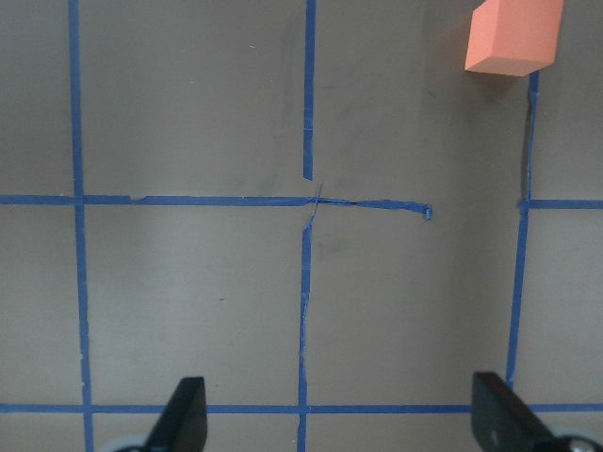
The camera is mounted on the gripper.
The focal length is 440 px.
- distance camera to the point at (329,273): 47.9 centimetres
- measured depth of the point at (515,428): 11.5 centimetres
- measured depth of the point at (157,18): 44.4 centimetres
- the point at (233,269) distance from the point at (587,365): 41.7 centimetres
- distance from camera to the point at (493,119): 46.2 centimetres
